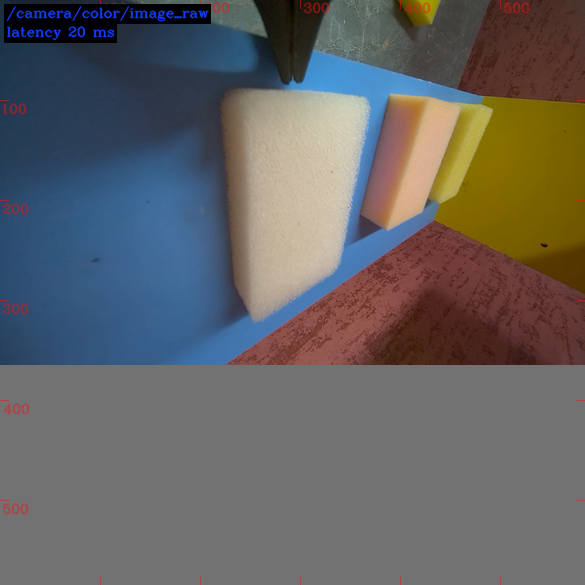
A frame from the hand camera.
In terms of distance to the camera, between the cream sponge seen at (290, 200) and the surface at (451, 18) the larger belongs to the surface at (451, 18).
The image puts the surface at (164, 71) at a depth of 7.3 cm.
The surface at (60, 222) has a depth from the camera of 7.0 cm.
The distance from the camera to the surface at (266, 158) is 8.2 cm.
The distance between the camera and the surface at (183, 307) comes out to 11.2 cm.
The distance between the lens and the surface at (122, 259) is 8.5 cm.
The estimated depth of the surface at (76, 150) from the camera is 6.6 cm.
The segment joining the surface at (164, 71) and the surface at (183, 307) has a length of 10.9 cm.
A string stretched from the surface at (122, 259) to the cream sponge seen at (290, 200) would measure 7.5 cm.
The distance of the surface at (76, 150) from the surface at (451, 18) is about 63.4 cm.
